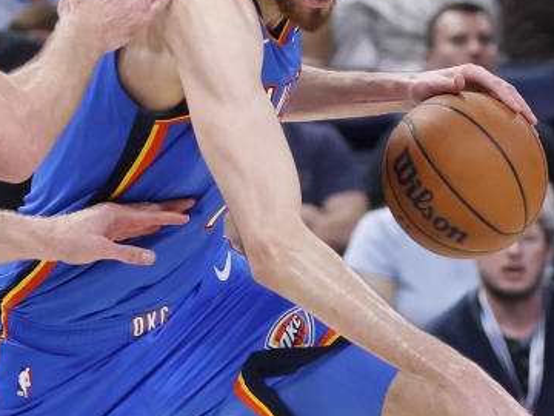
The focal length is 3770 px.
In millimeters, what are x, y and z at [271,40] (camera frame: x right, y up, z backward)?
(-12, 385, -8700)

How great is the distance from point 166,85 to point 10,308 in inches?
37.9

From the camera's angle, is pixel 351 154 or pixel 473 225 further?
pixel 351 154

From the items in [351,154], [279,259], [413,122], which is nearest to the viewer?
[279,259]

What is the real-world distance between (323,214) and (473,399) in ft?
27.0

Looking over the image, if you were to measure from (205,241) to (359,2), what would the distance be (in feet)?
29.5

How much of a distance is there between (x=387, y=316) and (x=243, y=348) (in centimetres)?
136

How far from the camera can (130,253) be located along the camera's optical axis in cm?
834

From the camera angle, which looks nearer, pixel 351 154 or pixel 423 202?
pixel 423 202

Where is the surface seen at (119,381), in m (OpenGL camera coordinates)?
(-0.38, -0.41, -9.02)

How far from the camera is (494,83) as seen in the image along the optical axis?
9.03m

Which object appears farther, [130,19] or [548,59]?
[548,59]

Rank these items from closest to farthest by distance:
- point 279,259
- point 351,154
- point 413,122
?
point 279,259
point 413,122
point 351,154

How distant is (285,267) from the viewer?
25.2 feet

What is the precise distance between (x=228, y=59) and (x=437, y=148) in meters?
1.08

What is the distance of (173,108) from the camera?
854cm

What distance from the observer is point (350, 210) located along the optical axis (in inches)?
618

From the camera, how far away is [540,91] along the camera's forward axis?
686 inches

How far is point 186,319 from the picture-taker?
905 centimetres

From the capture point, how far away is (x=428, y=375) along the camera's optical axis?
24.9ft

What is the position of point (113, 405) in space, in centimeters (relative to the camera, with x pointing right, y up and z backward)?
(-39, -47, -903)

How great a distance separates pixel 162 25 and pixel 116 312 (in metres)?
0.94

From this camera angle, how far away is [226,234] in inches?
420
